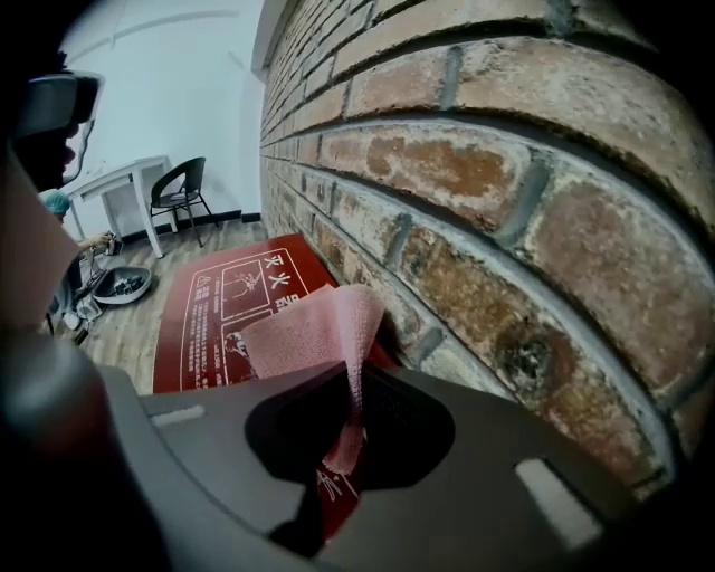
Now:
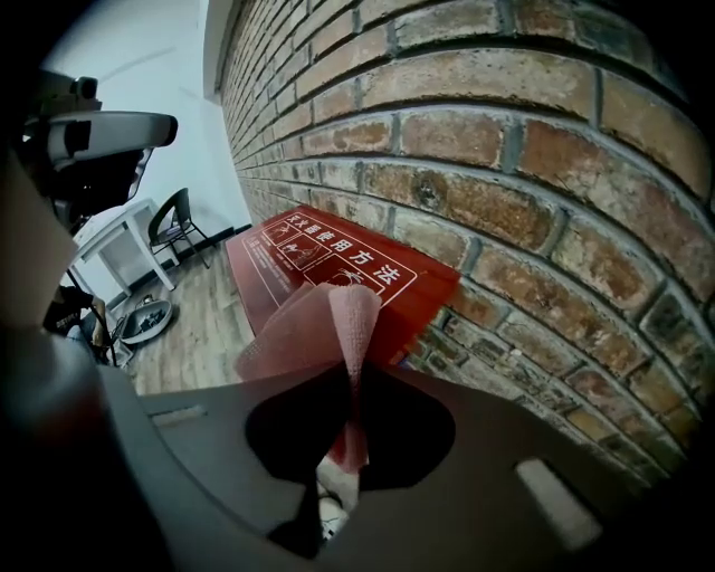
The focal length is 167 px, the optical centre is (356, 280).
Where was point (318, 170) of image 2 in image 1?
[331, 194]
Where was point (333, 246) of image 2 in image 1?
hidden
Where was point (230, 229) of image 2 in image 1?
[237, 212]
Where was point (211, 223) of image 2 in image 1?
[220, 200]
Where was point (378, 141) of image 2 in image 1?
[467, 192]
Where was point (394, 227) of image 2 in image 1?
[428, 358]
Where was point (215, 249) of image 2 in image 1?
[216, 228]
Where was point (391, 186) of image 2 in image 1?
[458, 301]
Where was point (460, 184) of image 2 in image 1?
[590, 390]
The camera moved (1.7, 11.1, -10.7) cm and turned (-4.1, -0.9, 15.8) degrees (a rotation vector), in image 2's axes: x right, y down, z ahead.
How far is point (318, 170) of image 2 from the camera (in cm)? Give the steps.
Same point in image 1: (331, 194)
Lens distortion: too large to triangulate
Depth by eye ≈ 29.4 cm
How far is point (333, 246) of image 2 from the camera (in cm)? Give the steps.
Same point in image 1: hidden, so can't triangulate
Depth by eye ≈ 21.5 cm
